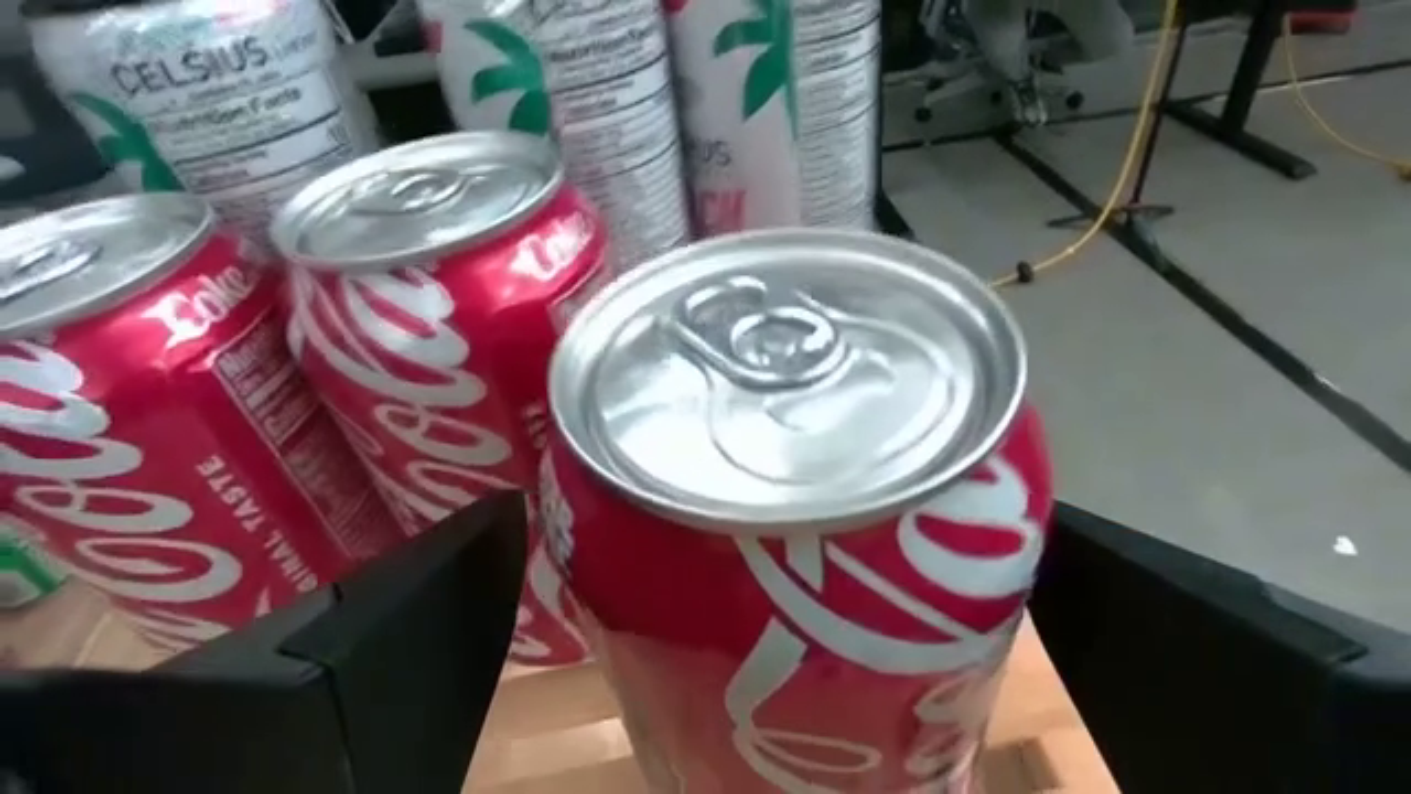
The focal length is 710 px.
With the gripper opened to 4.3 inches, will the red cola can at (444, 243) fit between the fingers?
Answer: Yep.
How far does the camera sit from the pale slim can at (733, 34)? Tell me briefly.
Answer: The pale slim can at (733, 34) sits about 6.6 inches away.
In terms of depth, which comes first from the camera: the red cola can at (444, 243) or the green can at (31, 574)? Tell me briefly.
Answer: The red cola can is nearer.
